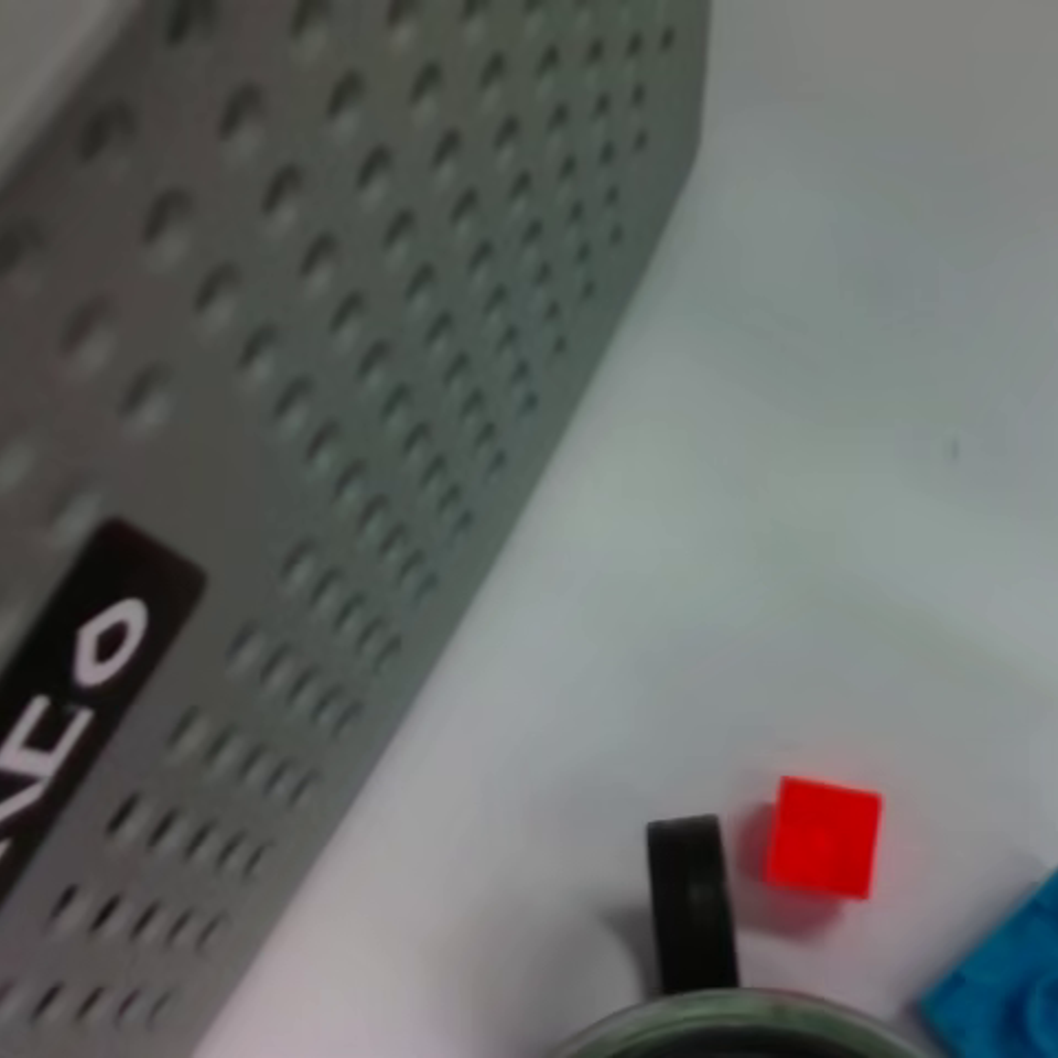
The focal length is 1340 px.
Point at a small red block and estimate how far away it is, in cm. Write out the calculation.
Location: (827, 825)
Edge pixels: (815, 892), (833, 786)
Span in the image = √((833 − 815)² + (892 − 786)²) = 108 px
True span ≈ 1.6 cm
Distance = focal length × true span ÷ span in the image = 1340 × 1.6 ÷ 108 = 19.9 cm
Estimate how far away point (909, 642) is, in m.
0.220
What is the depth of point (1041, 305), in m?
0.239
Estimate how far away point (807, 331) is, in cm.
23.8
